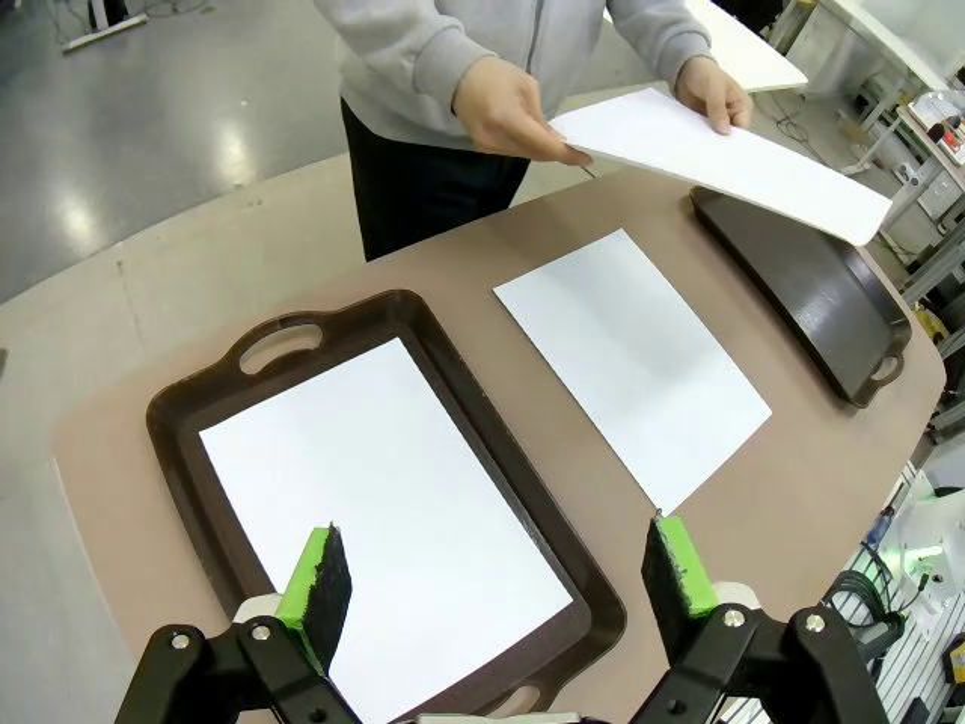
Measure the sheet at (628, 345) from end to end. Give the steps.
Actual size ≈ 29.4 cm
Edges: (562, 257), (718, 465)
Apparent size = √((718 - 562)² + (465 - 257)²) = 260 px
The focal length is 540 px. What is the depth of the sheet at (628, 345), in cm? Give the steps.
Depth = focal length · actual size / apparent size = 540 · 29.4 / 260 = 61.1 cm
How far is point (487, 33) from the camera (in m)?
0.517
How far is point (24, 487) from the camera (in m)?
1.075
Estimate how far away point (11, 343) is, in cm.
123.2
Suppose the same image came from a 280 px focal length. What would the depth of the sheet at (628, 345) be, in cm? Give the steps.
Depth = focal length · actual size / apparent size = 280 · 29.4 / 260 = 31.7 cm
